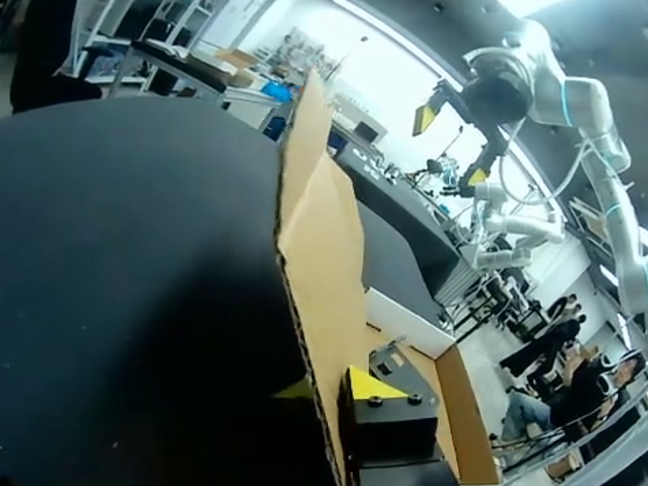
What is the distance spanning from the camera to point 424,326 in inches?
12.33

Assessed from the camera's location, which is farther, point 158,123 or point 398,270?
point 398,270

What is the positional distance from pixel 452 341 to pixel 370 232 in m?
0.321

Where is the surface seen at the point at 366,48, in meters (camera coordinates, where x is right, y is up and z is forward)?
(0.634, 3.154, 3.801)

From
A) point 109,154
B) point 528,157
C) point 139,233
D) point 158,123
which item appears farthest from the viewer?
point 528,157

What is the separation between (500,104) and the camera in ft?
0.967

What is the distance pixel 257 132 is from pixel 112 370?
0.659 meters

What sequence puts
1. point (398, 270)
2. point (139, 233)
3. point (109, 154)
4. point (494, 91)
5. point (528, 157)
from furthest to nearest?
point (528, 157) > point (398, 270) > point (494, 91) > point (109, 154) > point (139, 233)

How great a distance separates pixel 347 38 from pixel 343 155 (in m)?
3.850

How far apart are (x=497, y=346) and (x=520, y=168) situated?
3.018 metres

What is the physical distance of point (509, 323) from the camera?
440.9 centimetres

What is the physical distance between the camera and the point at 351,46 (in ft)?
12.541

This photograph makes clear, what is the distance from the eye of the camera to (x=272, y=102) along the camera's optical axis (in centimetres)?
179.5

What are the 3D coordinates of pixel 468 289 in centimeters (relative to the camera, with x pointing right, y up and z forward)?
(105.3, -32.2, 187.8)

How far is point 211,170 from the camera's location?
0.367m

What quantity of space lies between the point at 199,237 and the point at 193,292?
69 millimetres

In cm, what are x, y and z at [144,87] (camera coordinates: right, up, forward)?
(-207.0, 184.4, 248.3)

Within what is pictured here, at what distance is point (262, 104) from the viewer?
1.672 m

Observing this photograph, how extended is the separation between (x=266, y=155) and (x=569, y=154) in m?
5.385

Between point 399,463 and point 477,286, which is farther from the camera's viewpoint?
point 477,286

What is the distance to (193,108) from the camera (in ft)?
1.774

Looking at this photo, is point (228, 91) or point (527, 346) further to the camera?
point (527, 346)

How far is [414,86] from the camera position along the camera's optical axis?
155.46 inches
